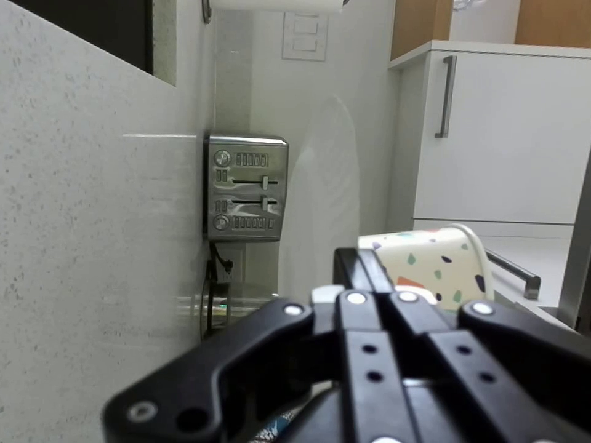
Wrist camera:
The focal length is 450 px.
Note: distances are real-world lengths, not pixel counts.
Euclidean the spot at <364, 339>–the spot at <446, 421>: 0.9 inches
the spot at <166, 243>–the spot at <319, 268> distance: 17.8 inches
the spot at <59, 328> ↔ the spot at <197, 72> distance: 27.4 inches
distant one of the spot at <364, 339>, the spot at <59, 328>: The spot at <59, 328>
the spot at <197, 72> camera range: 34.0 inches
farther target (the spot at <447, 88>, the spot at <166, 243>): The spot at <447, 88>
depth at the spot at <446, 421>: 3.4 inches
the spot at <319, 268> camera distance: 7.4 inches
